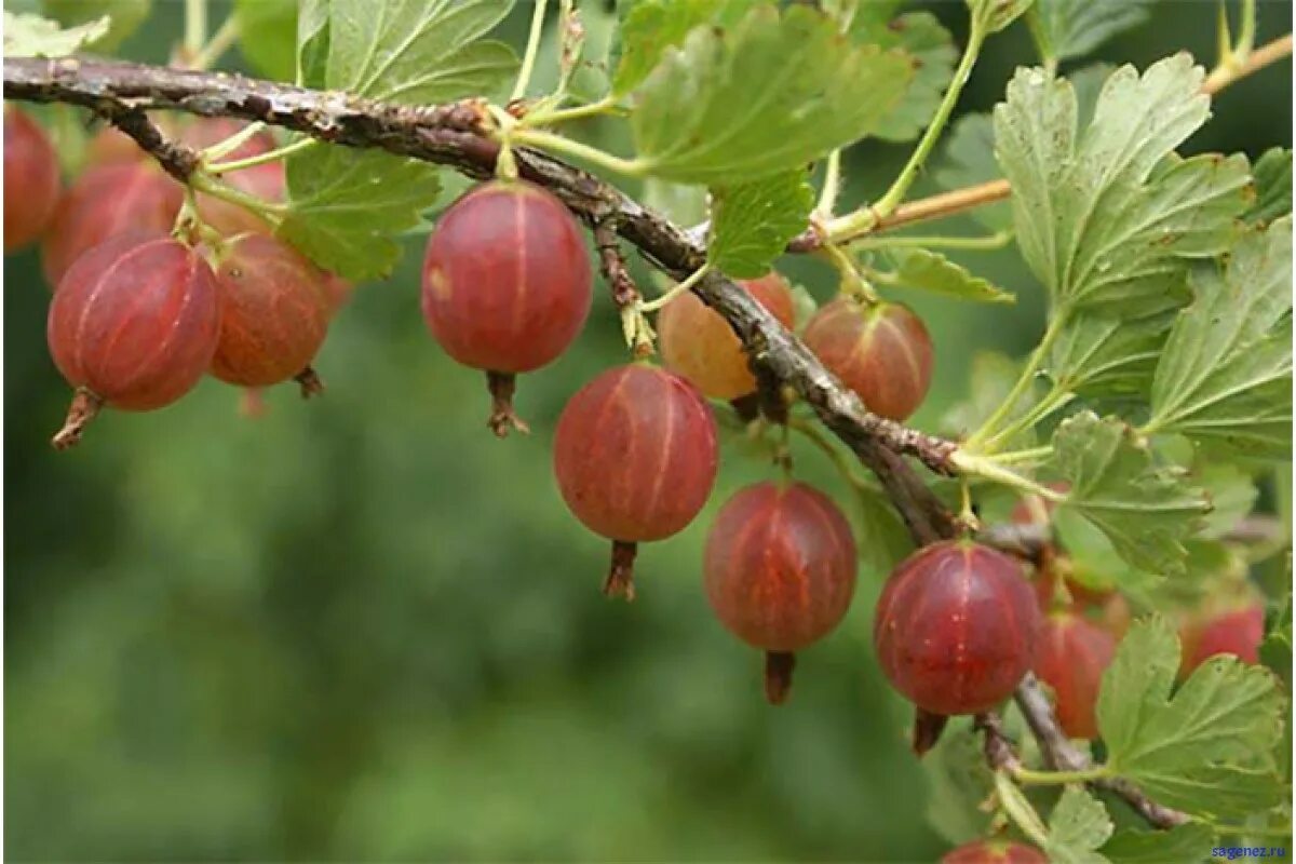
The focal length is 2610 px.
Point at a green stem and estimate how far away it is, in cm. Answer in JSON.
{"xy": [918, 154], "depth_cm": 28.3}
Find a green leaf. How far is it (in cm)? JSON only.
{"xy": [1116, 187], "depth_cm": 27.9}
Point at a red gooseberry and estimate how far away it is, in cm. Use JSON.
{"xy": [505, 285], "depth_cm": 25.3}
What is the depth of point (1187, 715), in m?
0.29
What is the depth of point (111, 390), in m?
0.28
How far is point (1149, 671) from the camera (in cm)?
29.6
